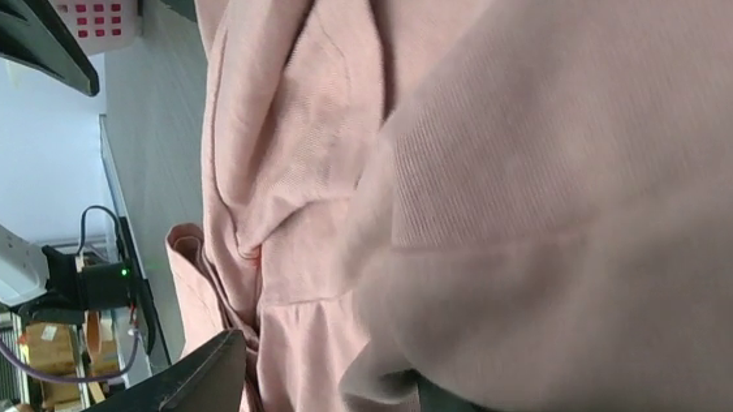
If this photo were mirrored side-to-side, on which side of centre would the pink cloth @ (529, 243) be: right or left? Left
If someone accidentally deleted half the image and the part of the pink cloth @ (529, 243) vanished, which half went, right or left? Right
